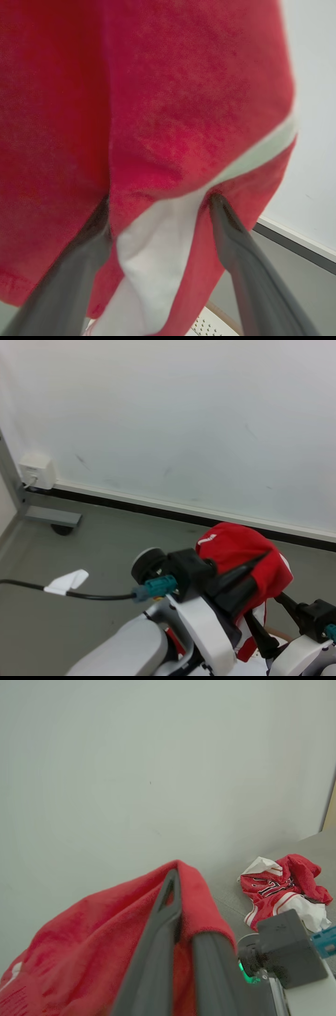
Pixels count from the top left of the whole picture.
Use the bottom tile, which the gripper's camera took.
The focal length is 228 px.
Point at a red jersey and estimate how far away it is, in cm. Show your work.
Position in the image: (281, 889)
Endpoints: (242, 890), (329, 894)
Size in the image = √((329 − 242)² + (894 − 890)²) = 87 px
Physical size ≈ 20.0 cm
Depth = focal length × physical size ÷ size in the image = 228 × 20.0 ÷ 87 = 52.4 cm
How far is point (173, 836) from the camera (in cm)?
82.2
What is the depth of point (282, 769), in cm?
110.3
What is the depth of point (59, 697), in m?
0.49
